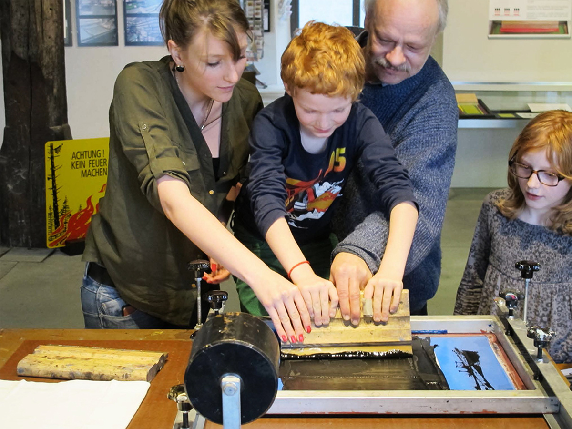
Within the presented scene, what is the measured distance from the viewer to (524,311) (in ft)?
4.49

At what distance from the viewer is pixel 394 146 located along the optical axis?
1565 millimetres

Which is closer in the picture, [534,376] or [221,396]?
[221,396]

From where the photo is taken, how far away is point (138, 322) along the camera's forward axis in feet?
5.24

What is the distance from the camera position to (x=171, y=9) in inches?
54.1

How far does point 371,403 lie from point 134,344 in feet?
1.96

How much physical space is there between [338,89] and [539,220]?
802 mm

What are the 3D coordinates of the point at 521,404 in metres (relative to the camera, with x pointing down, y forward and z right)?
(0.32, 1.09, 0.40)

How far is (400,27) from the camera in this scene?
1.41 meters

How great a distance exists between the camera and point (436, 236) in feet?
4.83

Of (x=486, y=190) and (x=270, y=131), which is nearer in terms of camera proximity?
(x=270, y=131)

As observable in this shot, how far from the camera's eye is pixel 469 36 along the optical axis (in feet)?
16.3

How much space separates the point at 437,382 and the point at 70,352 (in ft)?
2.48

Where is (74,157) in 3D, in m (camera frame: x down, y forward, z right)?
(-0.36, 4.02, -1.32)

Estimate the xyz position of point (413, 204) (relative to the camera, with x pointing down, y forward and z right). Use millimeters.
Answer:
(-21, 1390, 275)

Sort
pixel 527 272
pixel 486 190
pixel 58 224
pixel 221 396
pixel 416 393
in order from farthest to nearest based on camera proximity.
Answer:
pixel 486 190 → pixel 58 224 → pixel 527 272 → pixel 416 393 → pixel 221 396

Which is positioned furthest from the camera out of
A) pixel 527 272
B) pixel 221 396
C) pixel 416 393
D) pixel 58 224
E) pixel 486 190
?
pixel 486 190

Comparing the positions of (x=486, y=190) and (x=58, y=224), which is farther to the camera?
(x=486, y=190)

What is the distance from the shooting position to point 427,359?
1233 mm

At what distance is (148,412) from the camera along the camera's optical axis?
1.19m

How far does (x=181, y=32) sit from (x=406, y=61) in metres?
0.51

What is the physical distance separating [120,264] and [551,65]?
4.43 meters

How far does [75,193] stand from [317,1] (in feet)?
7.51
